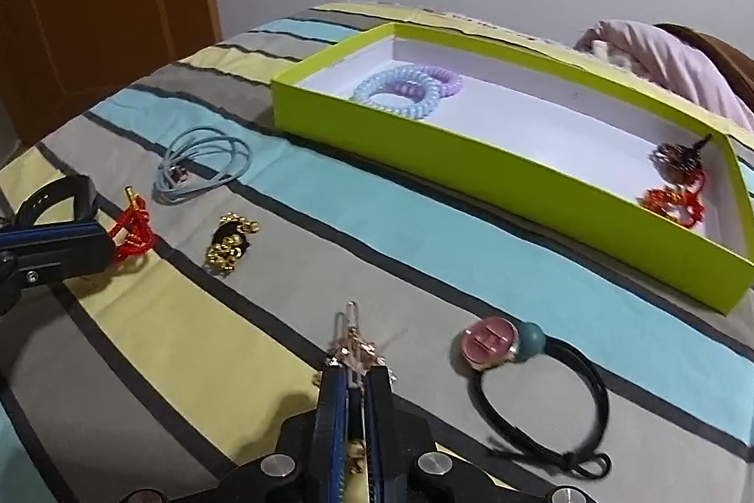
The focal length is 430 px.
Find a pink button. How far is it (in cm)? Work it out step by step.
Position in the image: (487, 343)
Opposite edges: (461, 353), (517, 332)
Span in pixels = √((517 - 461)² + (353 - 332)²) = 60 px
Actual span ≈ 2.0 cm
Depth = focal length · actual span / span in pixels = 430 · 2.0 / 60 = 14.3 cm
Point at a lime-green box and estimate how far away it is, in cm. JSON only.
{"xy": [542, 138], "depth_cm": 24.2}
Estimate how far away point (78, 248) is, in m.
0.143
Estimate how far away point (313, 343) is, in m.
0.155
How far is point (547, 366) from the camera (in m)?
0.143
